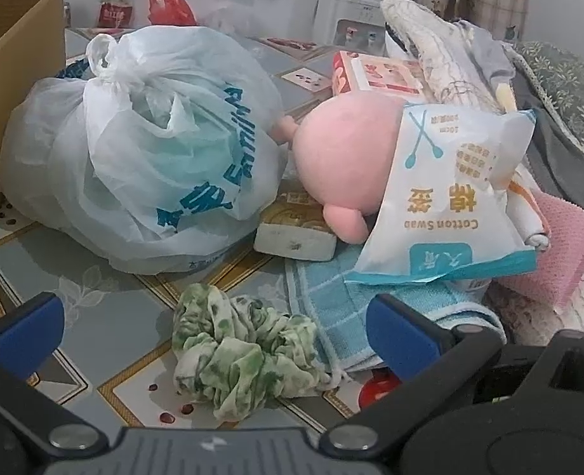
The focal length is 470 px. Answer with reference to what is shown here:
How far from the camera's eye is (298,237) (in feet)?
1.019

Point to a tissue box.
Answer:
(378, 72)

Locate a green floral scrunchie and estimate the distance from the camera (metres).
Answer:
(244, 357), 0.227 metres

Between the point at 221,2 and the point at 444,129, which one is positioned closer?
the point at 444,129

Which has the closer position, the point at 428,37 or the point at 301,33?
the point at 428,37

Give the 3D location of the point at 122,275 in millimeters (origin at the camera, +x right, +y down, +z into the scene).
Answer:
(-105, 25, 282)

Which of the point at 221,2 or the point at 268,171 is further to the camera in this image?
the point at 221,2

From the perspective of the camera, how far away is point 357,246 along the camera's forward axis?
327 millimetres

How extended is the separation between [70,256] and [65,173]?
2.39 inches

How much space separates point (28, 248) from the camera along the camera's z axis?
0.279m

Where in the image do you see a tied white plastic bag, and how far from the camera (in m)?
(155,155), 0.260 m

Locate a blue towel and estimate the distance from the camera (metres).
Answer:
(332, 301), 0.296 metres

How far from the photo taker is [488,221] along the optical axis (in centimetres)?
27.7

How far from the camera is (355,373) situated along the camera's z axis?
27.0 cm

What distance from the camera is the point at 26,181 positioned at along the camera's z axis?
0.266 m

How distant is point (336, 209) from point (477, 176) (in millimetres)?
97

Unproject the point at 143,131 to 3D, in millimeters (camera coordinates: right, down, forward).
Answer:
(-83, -59, 252)

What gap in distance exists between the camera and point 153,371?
242 mm

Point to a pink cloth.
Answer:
(555, 244)

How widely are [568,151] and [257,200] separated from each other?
20.25 inches

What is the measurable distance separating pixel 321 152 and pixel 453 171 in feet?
0.293

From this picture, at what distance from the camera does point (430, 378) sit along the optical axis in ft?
0.247

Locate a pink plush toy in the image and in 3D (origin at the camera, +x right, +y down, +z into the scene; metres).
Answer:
(340, 155), at (0.033, -0.054, 0.310)
